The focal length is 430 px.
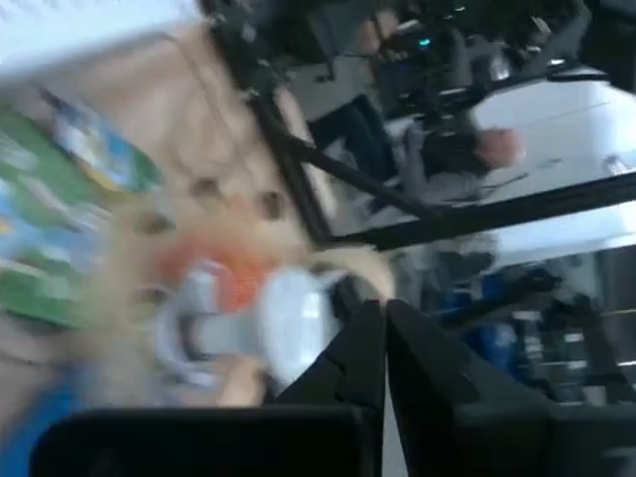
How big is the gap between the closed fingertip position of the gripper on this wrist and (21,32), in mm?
214

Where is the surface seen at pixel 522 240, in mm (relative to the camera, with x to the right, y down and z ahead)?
(2137, 20, 4325)

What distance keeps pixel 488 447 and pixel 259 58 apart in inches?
26.49

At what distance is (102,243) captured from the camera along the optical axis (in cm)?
38.8

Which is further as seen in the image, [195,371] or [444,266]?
[444,266]

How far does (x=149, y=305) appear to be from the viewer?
39.9 cm

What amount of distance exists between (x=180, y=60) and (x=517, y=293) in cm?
69.3

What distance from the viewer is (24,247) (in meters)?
0.266

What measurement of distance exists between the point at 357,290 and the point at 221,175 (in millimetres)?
416

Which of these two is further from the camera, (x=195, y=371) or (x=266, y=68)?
(x=266, y=68)

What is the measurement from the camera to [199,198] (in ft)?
1.731

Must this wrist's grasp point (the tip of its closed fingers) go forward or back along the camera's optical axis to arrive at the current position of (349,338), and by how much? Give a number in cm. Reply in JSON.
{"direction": "back", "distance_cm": 2.8}

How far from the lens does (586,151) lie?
159.83 inches

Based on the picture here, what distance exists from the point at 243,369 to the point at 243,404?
42mm

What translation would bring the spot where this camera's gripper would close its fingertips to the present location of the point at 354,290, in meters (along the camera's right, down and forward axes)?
(0.057, 0.086, 0.762)

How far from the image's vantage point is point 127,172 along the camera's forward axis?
14.31 inches

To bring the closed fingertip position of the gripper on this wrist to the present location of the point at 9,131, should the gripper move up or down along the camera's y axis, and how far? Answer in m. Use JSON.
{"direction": "up", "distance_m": 0.086}

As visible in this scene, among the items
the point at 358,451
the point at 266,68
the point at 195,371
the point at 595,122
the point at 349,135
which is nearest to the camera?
the point at 358,451

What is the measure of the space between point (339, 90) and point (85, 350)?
117.95 inches

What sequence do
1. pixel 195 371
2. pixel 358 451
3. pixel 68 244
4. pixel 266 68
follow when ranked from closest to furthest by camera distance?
pixel 358 451, pixel 68 244, pixel 195 371, pixel 266 68

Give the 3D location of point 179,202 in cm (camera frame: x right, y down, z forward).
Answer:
(-15.4, -4.1, 49.4)

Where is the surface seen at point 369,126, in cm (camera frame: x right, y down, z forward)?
(32.4, -70.2, 268.3)

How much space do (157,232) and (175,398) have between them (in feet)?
0.531

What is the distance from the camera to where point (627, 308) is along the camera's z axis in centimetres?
414.5

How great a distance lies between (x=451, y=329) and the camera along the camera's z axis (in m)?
0.845

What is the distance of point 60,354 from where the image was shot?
335mm

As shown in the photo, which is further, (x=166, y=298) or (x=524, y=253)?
(x=524, y=253)
